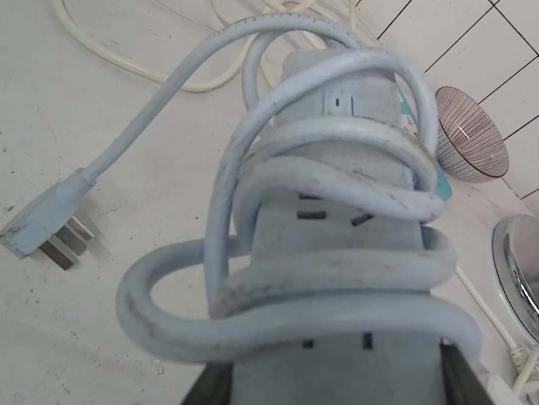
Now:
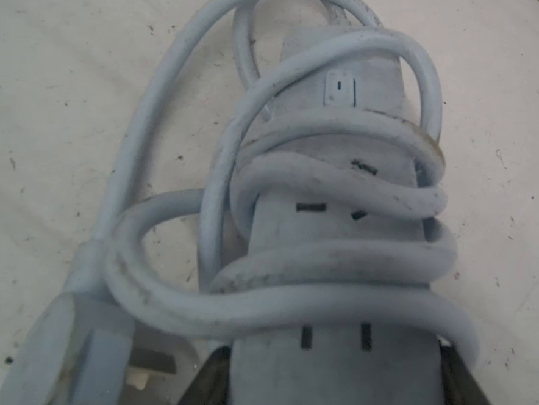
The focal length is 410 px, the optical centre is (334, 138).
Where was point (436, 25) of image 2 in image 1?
[192, 154]
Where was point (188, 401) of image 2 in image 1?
on the gripper
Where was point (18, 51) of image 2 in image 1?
out of view
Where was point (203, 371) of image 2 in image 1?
on the gripper
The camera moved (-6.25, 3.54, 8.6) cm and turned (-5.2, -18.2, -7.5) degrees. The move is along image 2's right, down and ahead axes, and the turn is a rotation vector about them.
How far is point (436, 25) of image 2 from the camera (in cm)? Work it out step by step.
Match in image 1: (192, 154)
Lens distortion: small, but non-square pixels can throw off triangulation
Depth by eye ≈ 23.4 cm
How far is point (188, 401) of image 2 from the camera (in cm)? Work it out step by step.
Match in image 1: it moves with the camera, so can't triangulate
Depth by eye ≈ 7.4 cm
